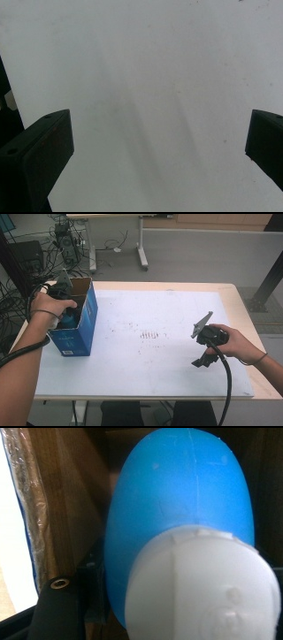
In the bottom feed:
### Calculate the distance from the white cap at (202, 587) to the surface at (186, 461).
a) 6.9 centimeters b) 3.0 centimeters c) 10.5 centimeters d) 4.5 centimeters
d

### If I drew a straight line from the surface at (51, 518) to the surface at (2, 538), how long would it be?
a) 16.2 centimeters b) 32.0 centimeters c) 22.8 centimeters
c

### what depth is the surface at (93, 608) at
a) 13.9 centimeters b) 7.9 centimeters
b

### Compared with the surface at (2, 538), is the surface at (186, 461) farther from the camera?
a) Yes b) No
b

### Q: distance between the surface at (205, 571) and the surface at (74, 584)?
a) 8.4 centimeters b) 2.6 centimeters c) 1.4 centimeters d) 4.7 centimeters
d

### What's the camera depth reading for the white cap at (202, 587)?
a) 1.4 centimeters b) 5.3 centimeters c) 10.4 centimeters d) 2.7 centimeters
b

